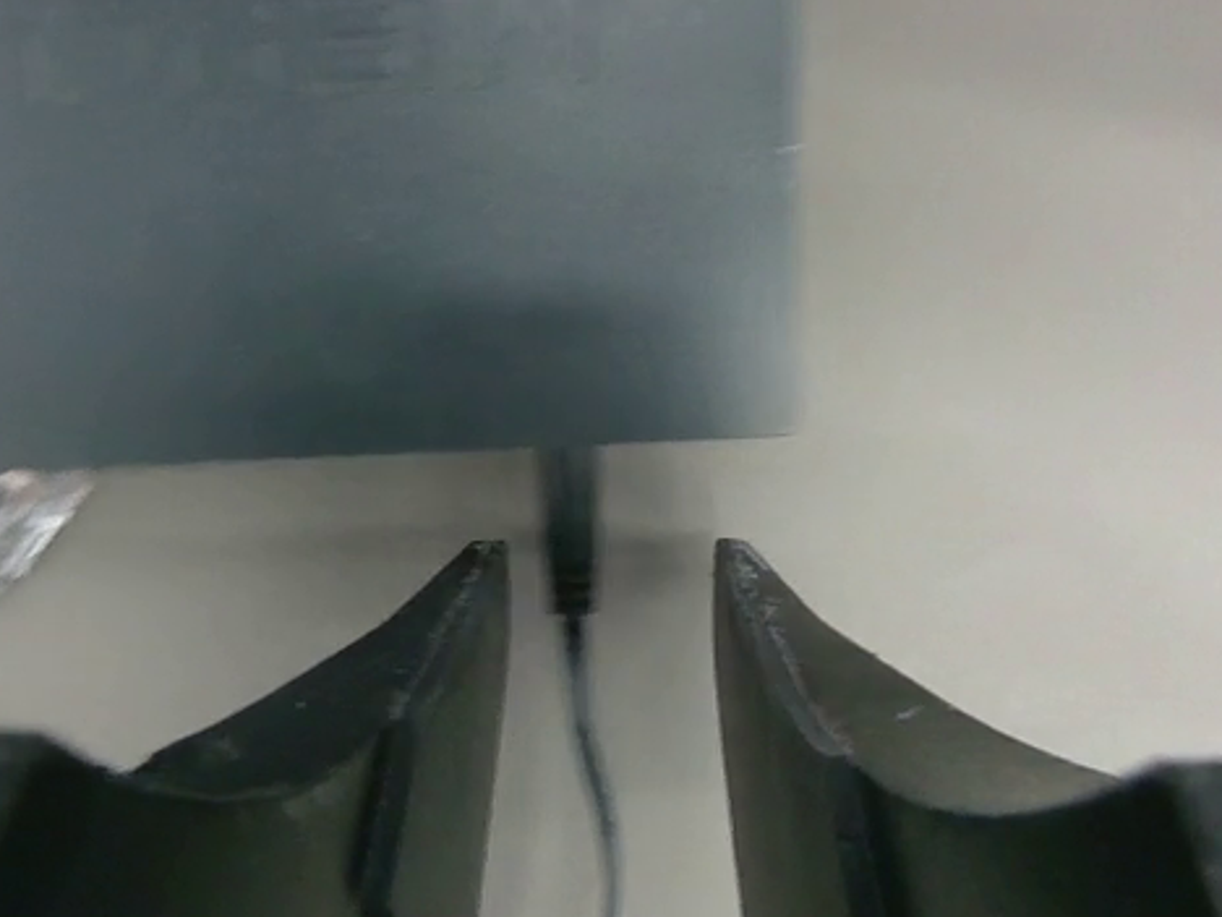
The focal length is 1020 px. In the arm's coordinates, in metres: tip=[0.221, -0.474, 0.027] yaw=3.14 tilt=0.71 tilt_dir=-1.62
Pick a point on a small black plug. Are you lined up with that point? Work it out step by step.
Small black plug: at (573, 549)
Going straight down, the gripper lands at: (606, 553)
Offset right in the image ≈ -0.005 m
Offset up in the image ≈ 0.000 m
Image right, in the arm's axes = (cos(yaw), sin(yaw)) = (cos(3.14), sin(3.14)) = (-1.000, 0.002)
Image up, in the arm's axes = (-sin(yaw), cos(yaw)) = (-0.002, -1.000)
Move = offset right * image right + offset up * image up = -0.005 * (-1.000, 0.002) + 0.000 * (-0.002, -1.000) = (0.005, 0.000) m
Target = tip + move = (0.221, -0.474) + (0.005, 0.000) = (0.226, -0.474) m
Length of the move = sqrt(0.005^2 + 0.000^2) = 0.005 m
Lined up (within 0.02 m)? 0.005 < 0.02, so yes
